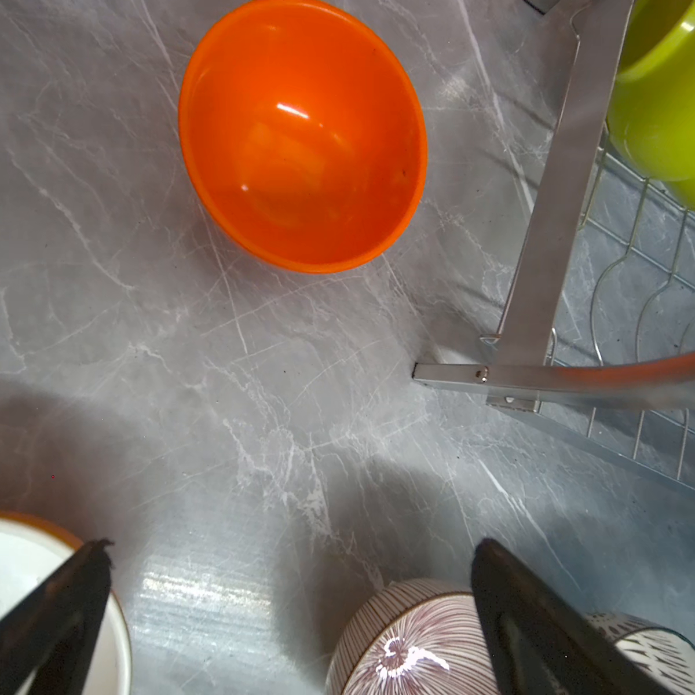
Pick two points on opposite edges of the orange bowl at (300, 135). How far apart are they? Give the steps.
Real span: about 10.9 cm
Edges: (179, 137), (426, 137)
Apparent span = 426 - 179 = 247 px
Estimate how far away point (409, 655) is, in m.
0.22
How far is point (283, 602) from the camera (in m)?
0.21
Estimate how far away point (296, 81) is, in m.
0.18
